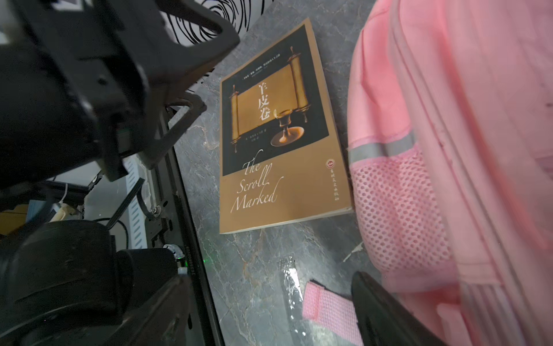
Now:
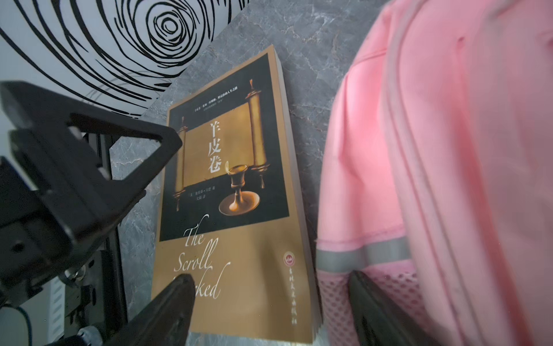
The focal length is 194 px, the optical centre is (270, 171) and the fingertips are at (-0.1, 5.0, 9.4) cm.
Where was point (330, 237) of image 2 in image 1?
[359, 136]
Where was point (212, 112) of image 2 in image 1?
[259, 77]
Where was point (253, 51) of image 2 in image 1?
[288, 27]
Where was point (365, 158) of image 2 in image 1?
[379, 87]
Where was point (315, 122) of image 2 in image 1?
[345, 73]
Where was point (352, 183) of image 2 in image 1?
[371, 103]
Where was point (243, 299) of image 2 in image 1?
[296, 196]
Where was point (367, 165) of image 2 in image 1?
[382, 92]
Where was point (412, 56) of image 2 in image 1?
[407, 3]
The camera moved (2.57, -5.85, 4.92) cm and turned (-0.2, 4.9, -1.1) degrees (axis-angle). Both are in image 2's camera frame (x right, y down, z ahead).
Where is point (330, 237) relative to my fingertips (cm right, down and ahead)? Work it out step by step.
In image 1: (359, 136)
Lens distortion: small
Without the rotation = (359, 136) rotated by (0.2, -4.9, 1.1) degrees = (340, 138)
Shift in y = 138 - 237 = -99 px
Pixels from centre = 138 - 171 = -33 px
Depth = (focal length · move down - pixels from centre · move ahead) / shift = (194 · (-5.85) - (-33) · 4.92) / (-99) = (-1134.9 - (-162.36)) / (-99) = -972.54 / (-99) = 9.8 cm
Right of the camera ≈ 3.1 cm
Down from the camera ≈ 3.1 cm
From the fingertips = (right, down, depth) - fingertips = (3.1, 3.1, 9.8) - (-0.1, 5.0, 9.4) = (3.2, -1.9, 0.4) cm
Between the fingers? maybe
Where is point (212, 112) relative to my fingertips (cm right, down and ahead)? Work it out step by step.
In image 1: (259, 77)
Lens distortion: small, but non-square pixels can throw off triangulation
Estimated depth ≈ 19.4 cm
Right of the camera ≈ -5.8 cm
Down from the camera ≈ -5.5 cm
From the fingertips = (right, down, depth) - fingertips = (-5.8, -5.5, 19.4) - (-0.1, 5.0, 9.4) = (-5.7, -10.5, 10.0) cm
Between the fingers? no
